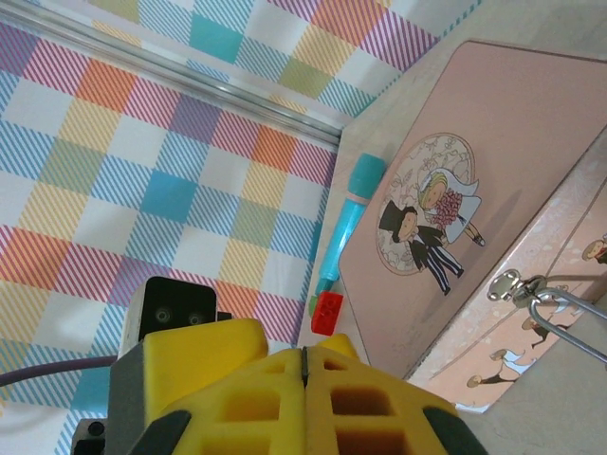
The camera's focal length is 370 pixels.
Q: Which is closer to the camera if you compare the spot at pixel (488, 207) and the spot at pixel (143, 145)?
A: The spot at pixel (488, 207).
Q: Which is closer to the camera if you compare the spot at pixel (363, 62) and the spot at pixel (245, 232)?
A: The spot at pixel (363, 62).
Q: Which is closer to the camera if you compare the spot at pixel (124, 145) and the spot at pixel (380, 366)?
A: The spot at pixel (380, 366).
